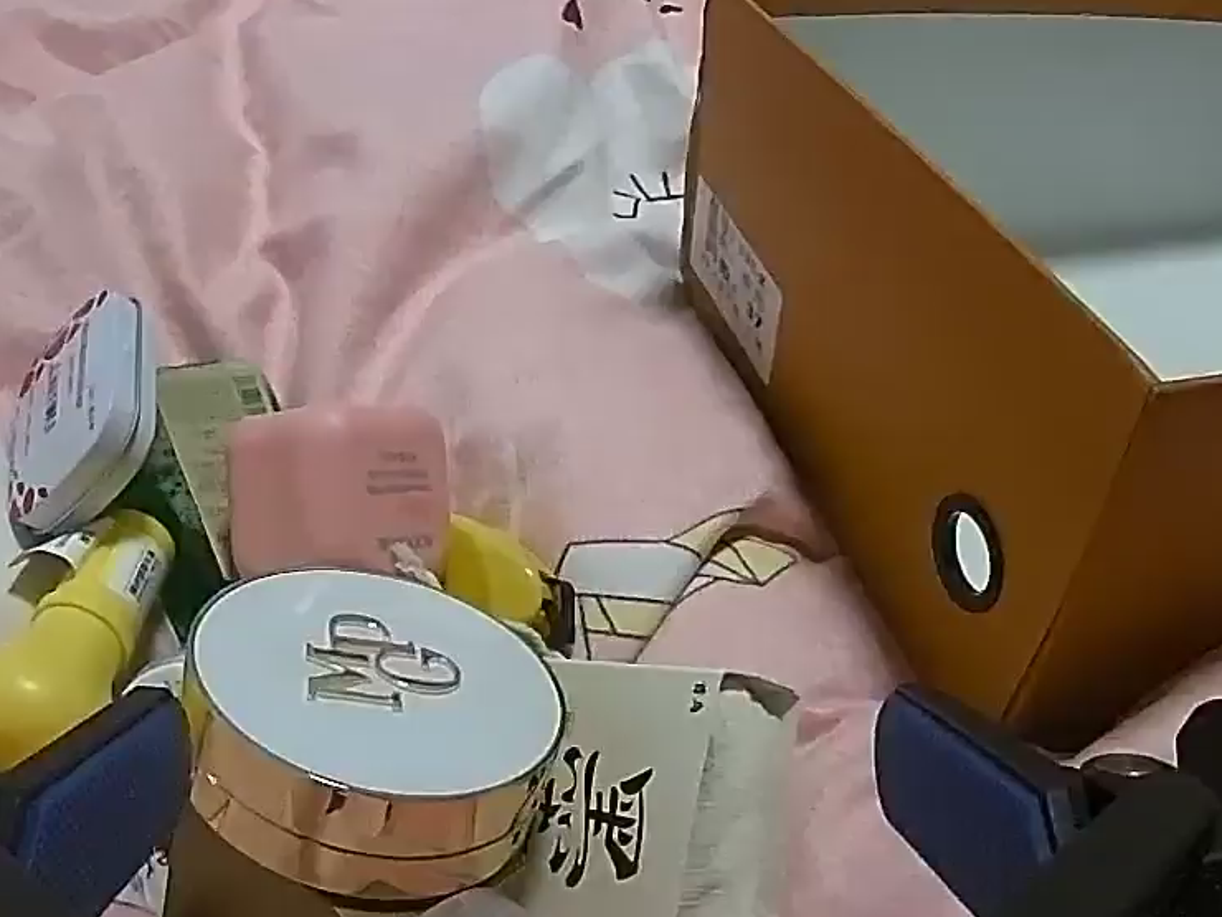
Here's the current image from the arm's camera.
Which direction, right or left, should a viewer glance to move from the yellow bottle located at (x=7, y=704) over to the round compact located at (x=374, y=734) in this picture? right
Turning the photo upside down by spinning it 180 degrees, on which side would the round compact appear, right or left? right
